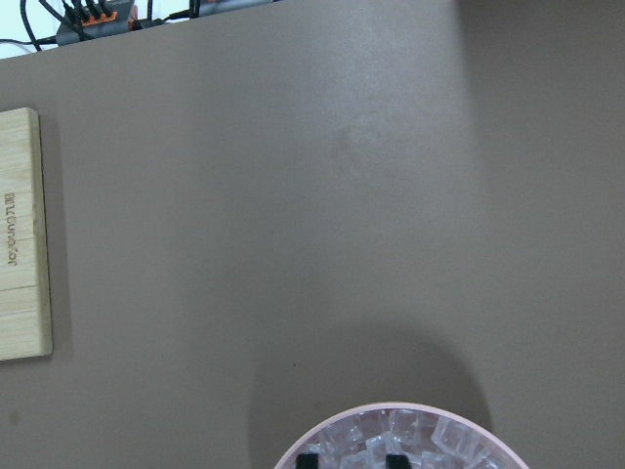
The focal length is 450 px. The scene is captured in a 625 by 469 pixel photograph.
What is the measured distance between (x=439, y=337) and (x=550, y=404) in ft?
0.330

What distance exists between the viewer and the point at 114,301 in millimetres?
424

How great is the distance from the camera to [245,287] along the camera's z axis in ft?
1.345

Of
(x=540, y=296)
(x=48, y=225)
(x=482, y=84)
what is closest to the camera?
(x=540, y=296)

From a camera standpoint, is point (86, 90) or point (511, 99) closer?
point (511, 99)

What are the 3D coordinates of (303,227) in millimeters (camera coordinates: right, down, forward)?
(-10, -5, 410)

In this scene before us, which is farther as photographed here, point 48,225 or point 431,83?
point 48,225

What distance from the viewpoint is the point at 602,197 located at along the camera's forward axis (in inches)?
15.00

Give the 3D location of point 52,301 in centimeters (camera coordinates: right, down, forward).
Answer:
(-25.0, 6.5, 43.1)

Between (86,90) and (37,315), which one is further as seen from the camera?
(86,90)

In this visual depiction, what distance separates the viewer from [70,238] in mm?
437

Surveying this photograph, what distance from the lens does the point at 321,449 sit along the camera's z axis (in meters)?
0.326

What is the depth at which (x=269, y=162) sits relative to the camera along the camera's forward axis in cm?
42.1

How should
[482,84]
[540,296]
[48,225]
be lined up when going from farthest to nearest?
1. [48,225]
2. [482,84]
3. [540,296]

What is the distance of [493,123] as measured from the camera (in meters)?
0.400

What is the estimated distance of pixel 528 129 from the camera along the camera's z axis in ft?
1.297

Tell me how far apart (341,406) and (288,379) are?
51 millimetres

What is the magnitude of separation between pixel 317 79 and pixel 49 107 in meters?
0.274

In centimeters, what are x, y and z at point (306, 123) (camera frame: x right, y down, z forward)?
(-0.7, -10.2, 42.1)

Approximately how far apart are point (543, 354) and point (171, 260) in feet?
1.098

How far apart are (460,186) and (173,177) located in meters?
0.265

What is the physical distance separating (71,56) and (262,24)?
0.200 meters

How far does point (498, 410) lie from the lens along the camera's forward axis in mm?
371
